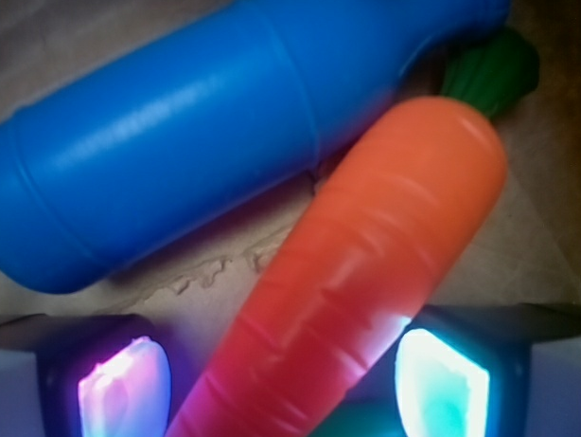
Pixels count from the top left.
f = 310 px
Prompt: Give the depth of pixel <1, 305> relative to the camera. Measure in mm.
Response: ~65 mm

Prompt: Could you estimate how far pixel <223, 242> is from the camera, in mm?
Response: ~75 mm

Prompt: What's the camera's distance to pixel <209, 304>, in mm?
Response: ~72 mm

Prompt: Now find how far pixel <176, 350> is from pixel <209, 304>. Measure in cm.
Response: ~1.3 cm

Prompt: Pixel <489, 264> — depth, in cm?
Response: ~8.2 cm

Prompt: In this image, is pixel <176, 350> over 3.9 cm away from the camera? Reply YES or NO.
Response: YES

